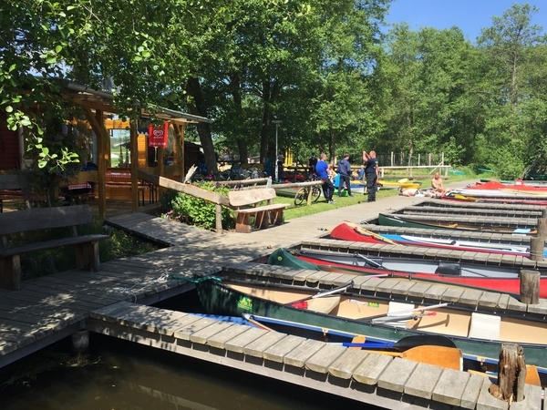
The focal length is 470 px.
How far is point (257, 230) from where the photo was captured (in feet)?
36.5

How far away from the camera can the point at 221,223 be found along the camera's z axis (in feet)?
34.2

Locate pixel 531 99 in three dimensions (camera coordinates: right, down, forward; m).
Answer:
(18.43, -7.51, 33.84)

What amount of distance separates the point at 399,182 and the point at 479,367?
21.1m

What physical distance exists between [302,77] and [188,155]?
7.70 meters

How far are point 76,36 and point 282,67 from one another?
684 inches

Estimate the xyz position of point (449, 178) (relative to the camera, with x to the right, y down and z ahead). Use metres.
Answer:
(12.65, -1.93, 34.03)

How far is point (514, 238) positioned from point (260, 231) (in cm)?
546

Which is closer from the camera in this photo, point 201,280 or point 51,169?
point 51,169

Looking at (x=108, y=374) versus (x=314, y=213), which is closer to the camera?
(x=108, y=374)

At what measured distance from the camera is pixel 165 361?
5355mm

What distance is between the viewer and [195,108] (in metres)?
22.2

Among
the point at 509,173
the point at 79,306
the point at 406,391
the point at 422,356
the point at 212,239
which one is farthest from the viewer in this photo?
the point at 509,173

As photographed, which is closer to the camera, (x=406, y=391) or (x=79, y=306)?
(x=406, y=391)

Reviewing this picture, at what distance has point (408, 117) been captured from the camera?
46.2 m

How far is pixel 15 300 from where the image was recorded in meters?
5.62

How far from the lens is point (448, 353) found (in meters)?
4.32

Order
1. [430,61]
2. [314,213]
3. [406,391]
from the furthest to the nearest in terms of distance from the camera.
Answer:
[430,61]
[314,213]
[406,391]

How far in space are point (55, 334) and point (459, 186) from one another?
25.1 metres

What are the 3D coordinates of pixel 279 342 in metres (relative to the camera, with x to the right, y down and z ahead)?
(0.06, 1.31, 4.53)

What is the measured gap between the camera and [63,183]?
32.3ft

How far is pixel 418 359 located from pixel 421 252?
14.1 ft

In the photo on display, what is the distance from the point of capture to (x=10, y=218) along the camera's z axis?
5.86 meters
